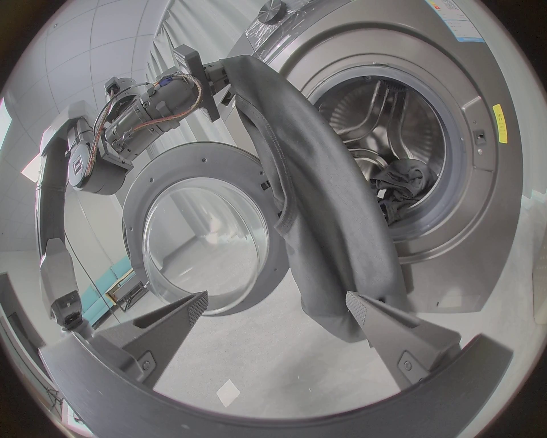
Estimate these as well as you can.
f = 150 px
The straight-line distance between the surface at column 389, row 210 and the surface at column 280, row 345 is 0.57 meters.
The straight-line distance between the surface at column 316, row 340 and the surface at column 275, row 309 is 0.25 meters.
The straight-line distance between the surface at column 246, row 88 and the surface at column 293, row 330 is 0.69 meters.
Along the viewing axis, the surface at column 316, row 340 lies beyond the surface at column 246, row 88 by 0.27 meters.
Of the surface at column 275, row 309 and the surface at column 389, row 210, nearest the camera position is the surface at column 389, row 210.
From the look of it, the surface at column 293, row 330 is 0.48 meters from the camera.
